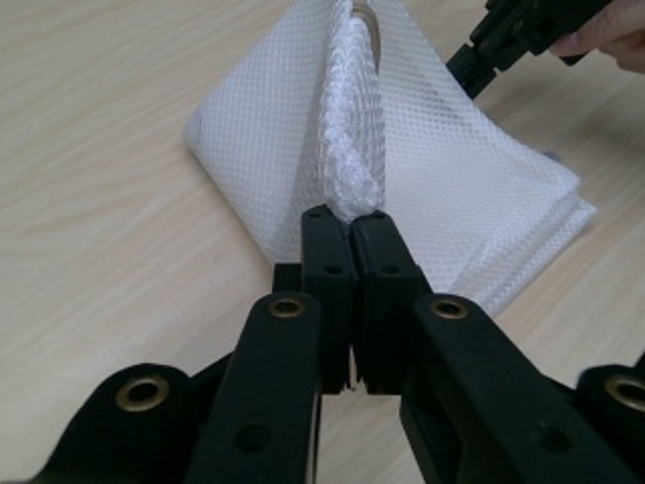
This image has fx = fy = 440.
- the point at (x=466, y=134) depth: 27.6 centimetres
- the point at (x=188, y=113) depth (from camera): 28.6 centimetres
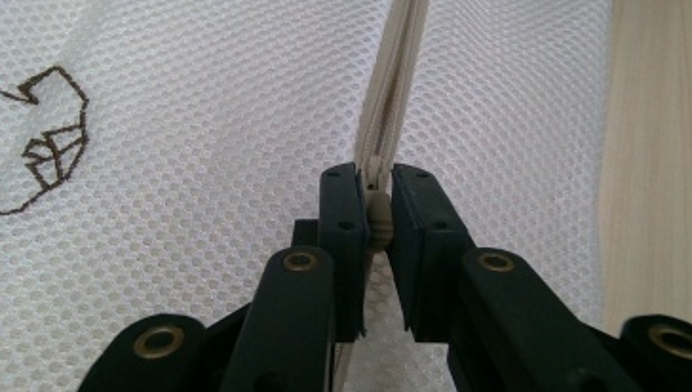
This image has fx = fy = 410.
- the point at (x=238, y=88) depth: 15.1 centimetres
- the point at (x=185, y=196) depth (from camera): 13.8 centimetres
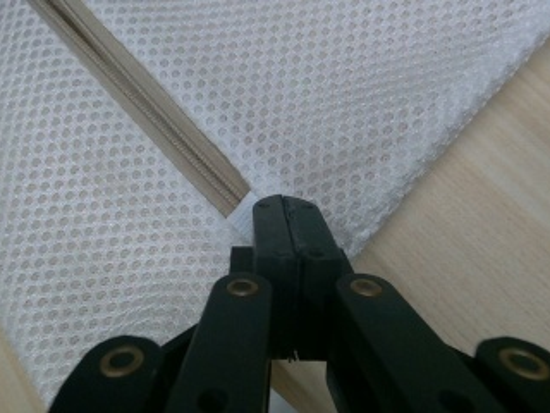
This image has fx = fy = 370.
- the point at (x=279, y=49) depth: 12.8 centimetres
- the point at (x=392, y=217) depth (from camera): 11.5 centimetres
